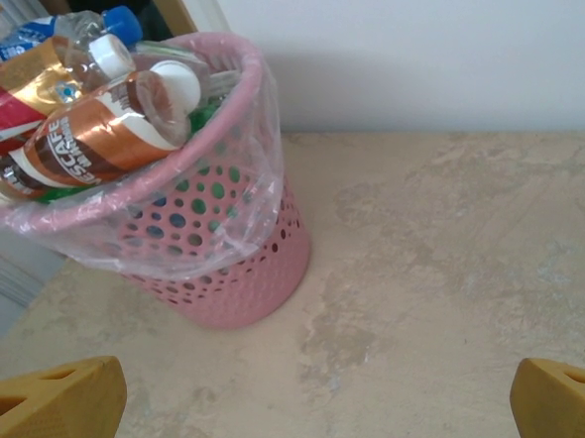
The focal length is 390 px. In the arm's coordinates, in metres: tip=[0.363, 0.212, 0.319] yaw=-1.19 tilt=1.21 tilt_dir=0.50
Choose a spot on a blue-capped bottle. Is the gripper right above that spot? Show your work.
Blue-capped bottle: pixel (82, 27)
Where the gripper would land: below the picture
Offset right in the picture ≈ -0.201 m
Offset up in the picture ≈ 0.308 m
Picture right, in the arm's axes = (cos(yaw), sin(yaw)) = (cos(-1.19), sin(-1.19)) = (0.372, -0.928)
Picture up, in the arm's axes = (-sin(yaw), cos(yaw)) = (0.928, 0.372)
Move = offset right * picture right + offset up * picture up = -0.201 * (0.372, -0.928) + 0.308 * (0.928, 0.372) = (0.211, 0.301) m
Target = tip + move = (0.363, 0.212) + (0.211, 0.301) = (0.574, 0.513) m
Length of the move = sqrt(0.211^2 + 0.301^2) = 0.368 m
Lined up (within 0.02 m)? 0.368 >= 0.02, so no
